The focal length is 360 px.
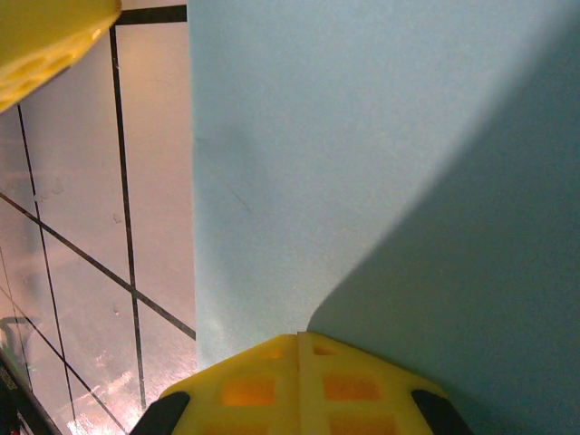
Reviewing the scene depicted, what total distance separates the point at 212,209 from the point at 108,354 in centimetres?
13.1

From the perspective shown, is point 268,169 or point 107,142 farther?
point 107,142

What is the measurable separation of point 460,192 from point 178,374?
0.128m

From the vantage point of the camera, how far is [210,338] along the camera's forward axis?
0.394 feet

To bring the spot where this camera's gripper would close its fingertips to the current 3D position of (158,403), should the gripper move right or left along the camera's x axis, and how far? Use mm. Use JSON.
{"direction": "left", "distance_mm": 25}

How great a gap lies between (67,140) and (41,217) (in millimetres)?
71

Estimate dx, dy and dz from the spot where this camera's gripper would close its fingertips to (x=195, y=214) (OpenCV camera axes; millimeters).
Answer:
(-31, -37, 16)

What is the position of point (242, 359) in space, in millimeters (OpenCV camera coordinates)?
(-10, 29, 76)

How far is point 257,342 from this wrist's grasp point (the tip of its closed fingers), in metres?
0.017

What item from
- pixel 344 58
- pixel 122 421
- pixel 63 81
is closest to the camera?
pixel 344 58

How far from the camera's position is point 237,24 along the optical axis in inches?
3.22

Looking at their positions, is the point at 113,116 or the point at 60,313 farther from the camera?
the point at 60,313

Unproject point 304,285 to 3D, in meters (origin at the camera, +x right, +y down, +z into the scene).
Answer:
(0.004, 0.016, 0.088)

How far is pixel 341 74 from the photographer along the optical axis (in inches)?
2.73

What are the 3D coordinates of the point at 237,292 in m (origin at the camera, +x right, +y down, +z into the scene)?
(-0.015, 0.021, 0.105)

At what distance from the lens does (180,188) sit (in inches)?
4.36

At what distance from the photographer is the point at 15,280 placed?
0.270 m

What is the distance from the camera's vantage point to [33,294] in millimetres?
249

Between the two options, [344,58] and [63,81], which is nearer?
[344,58]

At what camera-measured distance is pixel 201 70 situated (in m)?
0.093

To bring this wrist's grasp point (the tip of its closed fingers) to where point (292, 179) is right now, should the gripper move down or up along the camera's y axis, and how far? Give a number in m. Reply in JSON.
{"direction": "up", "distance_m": 0.044}

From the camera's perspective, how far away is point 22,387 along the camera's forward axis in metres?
0.357

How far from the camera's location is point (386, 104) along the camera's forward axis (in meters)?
0.065

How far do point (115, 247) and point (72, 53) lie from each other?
0.081m

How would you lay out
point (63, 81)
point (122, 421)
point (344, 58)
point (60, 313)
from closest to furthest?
point (344, 58) → point (63, 81) → point (122, 421) → point (60, 313)

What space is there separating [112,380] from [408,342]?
0.177m

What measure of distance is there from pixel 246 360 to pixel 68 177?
136mm
